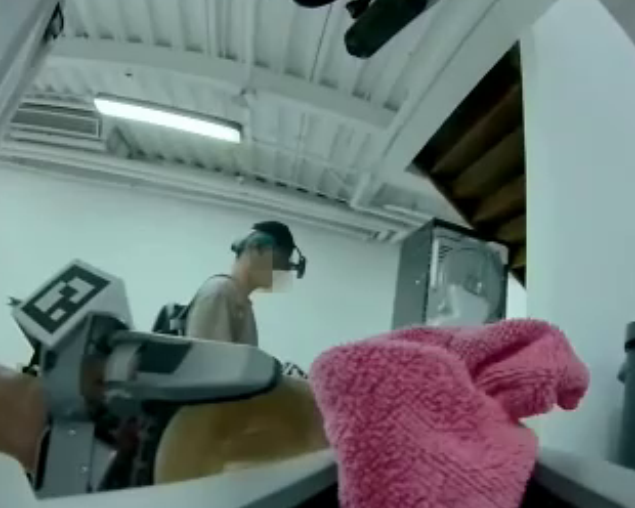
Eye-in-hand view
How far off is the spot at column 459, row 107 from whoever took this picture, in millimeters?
1978 mm.

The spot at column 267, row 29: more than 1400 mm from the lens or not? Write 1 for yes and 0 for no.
1

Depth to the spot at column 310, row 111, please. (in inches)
86.9 in.

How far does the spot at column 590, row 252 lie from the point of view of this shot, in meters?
0.711 m.

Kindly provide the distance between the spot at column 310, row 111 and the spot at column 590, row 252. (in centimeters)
201.2 cm.

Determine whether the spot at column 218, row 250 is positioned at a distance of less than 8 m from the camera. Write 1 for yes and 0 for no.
1

